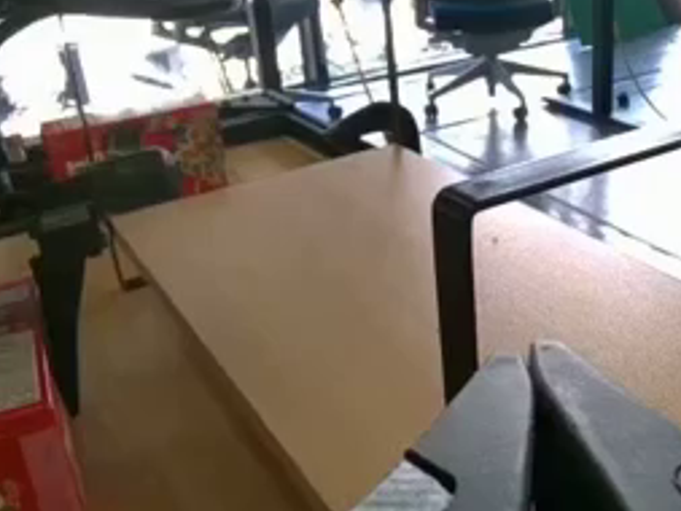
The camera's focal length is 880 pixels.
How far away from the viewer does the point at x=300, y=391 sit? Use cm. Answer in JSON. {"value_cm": 35.2}
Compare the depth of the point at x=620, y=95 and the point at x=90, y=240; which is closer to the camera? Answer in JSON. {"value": "point at x=90, y=240"}
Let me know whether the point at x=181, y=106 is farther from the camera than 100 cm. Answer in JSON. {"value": false}
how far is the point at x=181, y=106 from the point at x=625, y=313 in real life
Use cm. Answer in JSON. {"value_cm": 39.7}
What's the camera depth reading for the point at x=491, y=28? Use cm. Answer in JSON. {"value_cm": 339.0}
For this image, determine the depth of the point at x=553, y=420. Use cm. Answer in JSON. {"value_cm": 8.2}
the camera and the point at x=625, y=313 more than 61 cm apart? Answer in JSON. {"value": false}
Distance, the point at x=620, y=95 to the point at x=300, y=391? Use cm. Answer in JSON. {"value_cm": 361.7}
